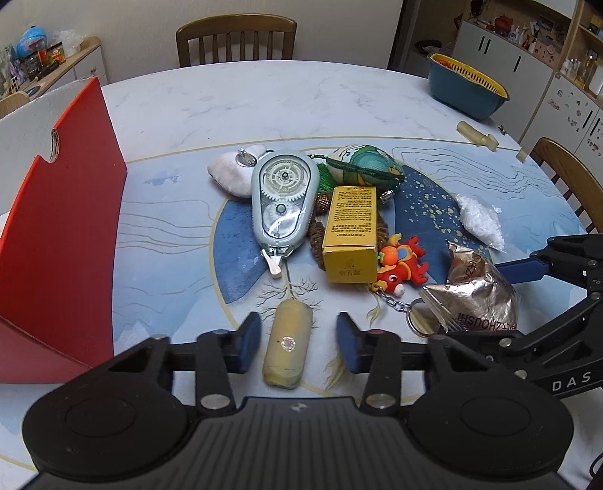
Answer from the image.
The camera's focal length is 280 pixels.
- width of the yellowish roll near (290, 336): 0.022m
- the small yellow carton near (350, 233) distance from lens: 0.162m
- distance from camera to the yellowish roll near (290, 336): 0.150m
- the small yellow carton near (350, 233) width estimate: 0.030m
